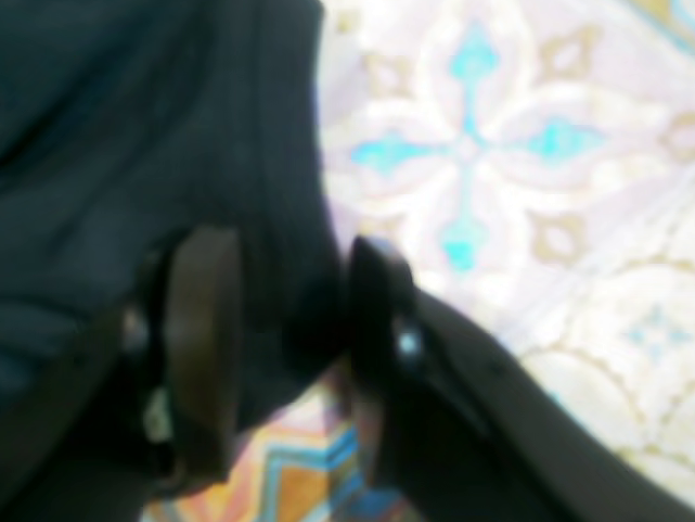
Point (11, 458) has a depth from the camera of 0.06m.
The direct distance between point (290, 150) and point (399, 79) works out to 0.03m.
Looking through the camera, point (399, 79) is about 0.16m away.
Point (71, 263) and point (11, 458) sit about 0.12m from each other.
